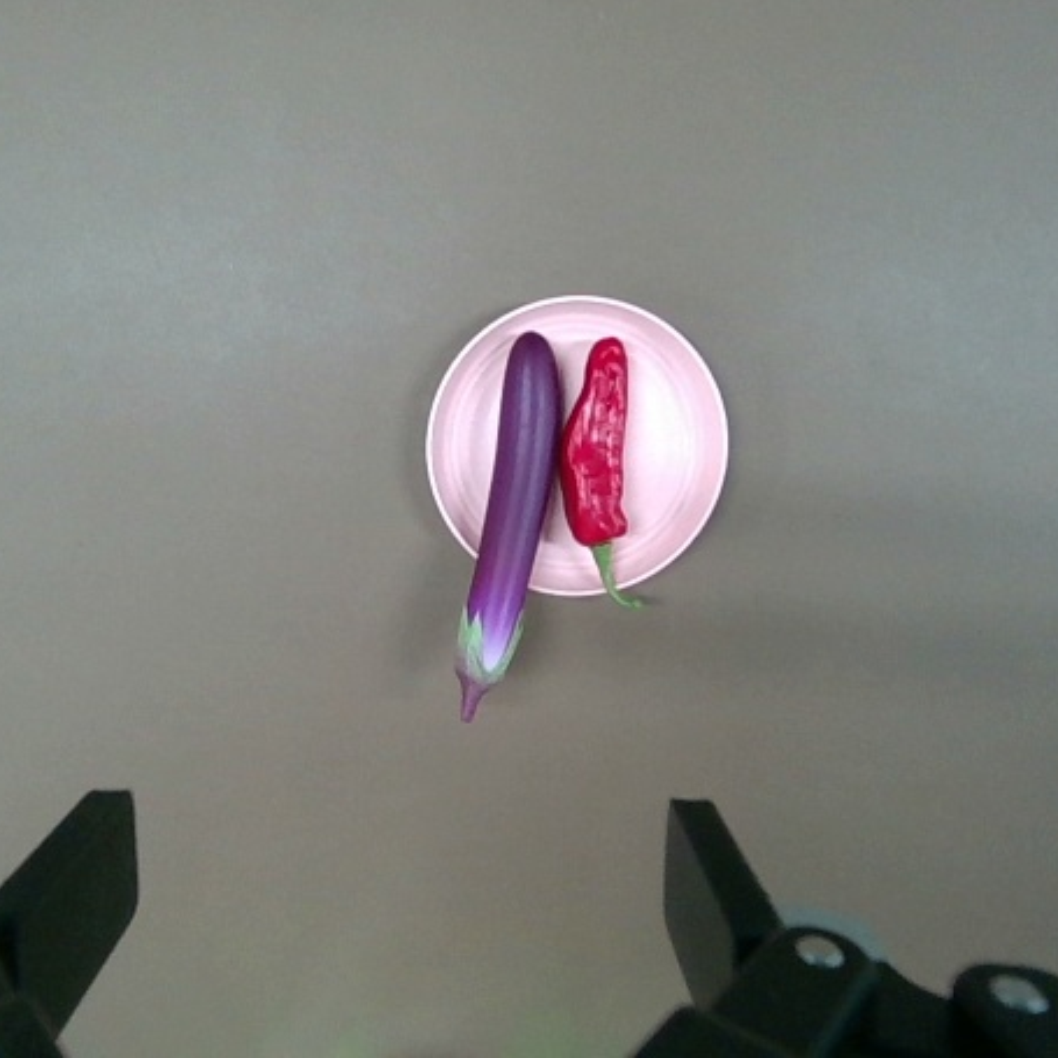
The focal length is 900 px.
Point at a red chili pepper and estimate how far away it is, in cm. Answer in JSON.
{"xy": [594, 440], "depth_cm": 57.0}
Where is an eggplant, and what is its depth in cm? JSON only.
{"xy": [489, 633], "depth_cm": 56.2}
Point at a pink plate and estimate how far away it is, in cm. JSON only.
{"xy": [675, 417], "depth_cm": 60.5}
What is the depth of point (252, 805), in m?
0.665
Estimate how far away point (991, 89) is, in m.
0.577
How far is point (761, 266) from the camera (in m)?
0.598
